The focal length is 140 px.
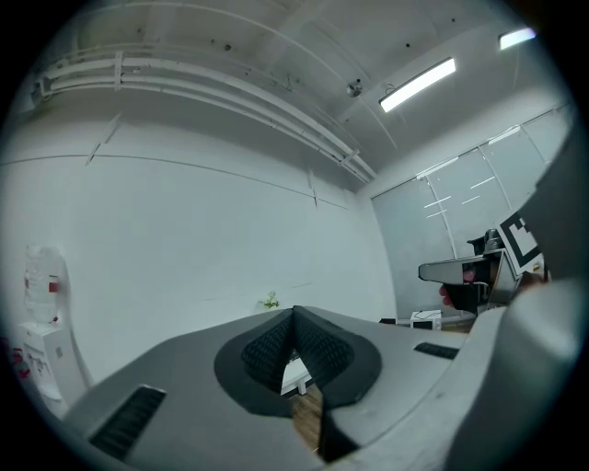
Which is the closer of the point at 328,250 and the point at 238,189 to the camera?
the point at 238,189

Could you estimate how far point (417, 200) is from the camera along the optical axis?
1886mm

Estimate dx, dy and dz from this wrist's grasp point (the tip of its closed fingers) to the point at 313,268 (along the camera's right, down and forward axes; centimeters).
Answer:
(20.0, 31.5, 138.6)

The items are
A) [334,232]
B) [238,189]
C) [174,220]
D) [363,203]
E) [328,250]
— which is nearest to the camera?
[174,220]

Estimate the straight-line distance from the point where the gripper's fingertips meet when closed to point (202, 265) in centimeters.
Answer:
104.1

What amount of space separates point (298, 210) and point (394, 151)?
2.476 meters

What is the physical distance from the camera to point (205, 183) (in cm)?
106.7

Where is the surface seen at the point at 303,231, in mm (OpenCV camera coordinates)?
(100, -39, 1573)

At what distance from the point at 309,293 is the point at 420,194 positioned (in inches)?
95.70

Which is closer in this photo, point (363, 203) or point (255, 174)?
point (255, 174)

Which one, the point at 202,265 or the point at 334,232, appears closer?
the point at 202,265

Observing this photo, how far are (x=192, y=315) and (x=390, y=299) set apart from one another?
2.797 meters

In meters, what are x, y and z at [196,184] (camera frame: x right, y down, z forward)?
(-0.842, -0.434, 1.012)

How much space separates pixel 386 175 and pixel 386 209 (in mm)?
706

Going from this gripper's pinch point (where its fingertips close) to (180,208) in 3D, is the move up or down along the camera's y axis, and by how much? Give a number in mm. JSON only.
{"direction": "up", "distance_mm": 259}

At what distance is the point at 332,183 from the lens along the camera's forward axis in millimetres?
2407

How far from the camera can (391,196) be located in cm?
225.0

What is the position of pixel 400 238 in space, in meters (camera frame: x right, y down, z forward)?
(1.853, 0.069, 2.077)

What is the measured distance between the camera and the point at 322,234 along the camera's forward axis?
1768 millimetres

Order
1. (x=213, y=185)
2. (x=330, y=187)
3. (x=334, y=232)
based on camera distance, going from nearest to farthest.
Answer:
(x=213, y=185) → (x=334, y=232) → (x=330, y=187)

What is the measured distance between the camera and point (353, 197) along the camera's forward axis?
2.774m

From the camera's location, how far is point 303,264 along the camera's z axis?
1.431 meters

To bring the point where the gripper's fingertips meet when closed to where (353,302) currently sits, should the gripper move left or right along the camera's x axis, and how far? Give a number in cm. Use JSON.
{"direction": "right", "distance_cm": 81.8}

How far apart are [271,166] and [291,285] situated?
1390mm

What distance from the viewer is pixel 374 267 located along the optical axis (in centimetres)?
237.2

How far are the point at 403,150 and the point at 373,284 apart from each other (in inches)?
104.47

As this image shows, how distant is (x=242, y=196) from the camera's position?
1.252 m
